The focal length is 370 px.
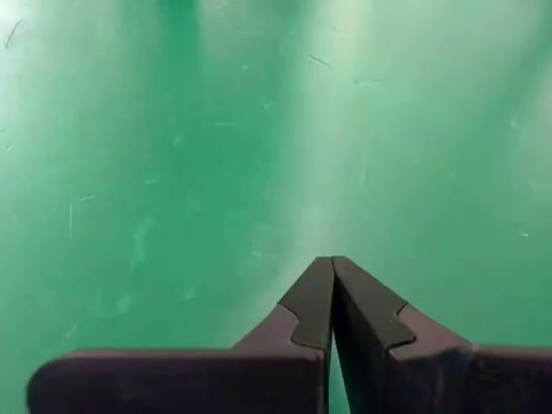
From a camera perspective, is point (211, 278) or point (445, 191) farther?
point (445, 191)

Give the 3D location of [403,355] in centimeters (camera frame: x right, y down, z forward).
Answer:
(1.9, 2.2, 5.4)

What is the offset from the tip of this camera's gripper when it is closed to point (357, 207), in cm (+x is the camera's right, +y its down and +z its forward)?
(1.5, -2.0, 3.8)

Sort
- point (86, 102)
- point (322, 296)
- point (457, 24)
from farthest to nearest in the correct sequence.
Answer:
point (457, 24), point (86, 102), point (322, 296)

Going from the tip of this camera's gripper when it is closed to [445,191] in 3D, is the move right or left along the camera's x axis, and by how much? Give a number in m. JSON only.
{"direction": "right", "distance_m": 0.055}

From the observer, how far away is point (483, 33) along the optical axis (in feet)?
0.71

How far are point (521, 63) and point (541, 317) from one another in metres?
0.15

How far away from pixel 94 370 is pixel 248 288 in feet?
0.30

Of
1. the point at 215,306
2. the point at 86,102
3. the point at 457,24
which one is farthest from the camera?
the point at 457,24

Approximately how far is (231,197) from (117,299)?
0.173 ft

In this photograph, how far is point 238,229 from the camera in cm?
13.8

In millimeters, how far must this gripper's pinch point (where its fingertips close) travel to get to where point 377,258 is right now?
34

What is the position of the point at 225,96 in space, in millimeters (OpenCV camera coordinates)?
(-23, -51, 173)

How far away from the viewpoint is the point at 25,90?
165 millimetres

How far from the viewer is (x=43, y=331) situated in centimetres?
11.5

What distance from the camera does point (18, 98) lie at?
162 mm

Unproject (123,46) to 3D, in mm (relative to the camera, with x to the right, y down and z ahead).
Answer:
(-73, -78, 185)

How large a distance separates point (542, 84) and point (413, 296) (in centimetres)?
15.7

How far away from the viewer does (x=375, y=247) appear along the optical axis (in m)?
0.14

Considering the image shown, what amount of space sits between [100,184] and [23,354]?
0.200ft

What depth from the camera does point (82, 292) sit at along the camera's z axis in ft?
0.40

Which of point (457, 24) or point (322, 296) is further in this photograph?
point (457, 24)

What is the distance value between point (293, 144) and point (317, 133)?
1.3 cm

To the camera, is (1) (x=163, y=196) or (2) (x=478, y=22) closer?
(1) (x=163, y=196)

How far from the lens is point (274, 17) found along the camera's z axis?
0.21 metres

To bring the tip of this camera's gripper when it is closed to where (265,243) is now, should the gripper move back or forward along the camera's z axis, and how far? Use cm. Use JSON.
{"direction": "forward", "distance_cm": 2.7}

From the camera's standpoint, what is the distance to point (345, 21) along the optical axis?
0.21 m
